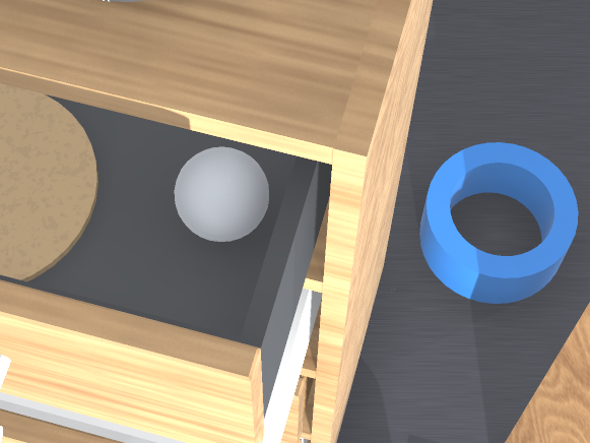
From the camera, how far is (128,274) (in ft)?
1.702

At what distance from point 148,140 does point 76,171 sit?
0.035 metres

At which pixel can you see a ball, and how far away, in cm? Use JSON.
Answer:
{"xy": [221, 194], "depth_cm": 49.4}

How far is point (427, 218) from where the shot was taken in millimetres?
888

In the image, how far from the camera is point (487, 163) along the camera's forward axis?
90.5cm

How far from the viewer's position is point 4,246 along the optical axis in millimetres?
520

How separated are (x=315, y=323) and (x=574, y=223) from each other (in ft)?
1.037

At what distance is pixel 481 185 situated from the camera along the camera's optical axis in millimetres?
936

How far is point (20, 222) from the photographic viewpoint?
0.525 metres

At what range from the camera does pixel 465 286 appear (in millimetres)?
894

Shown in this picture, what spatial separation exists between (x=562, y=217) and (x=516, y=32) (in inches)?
7.90

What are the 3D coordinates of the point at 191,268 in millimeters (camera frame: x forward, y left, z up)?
(520, 44, -20)

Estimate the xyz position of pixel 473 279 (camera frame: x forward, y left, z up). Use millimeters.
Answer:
(879, -129, -42)

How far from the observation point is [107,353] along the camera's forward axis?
41.0 centimetres

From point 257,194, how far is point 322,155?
3.23 inches
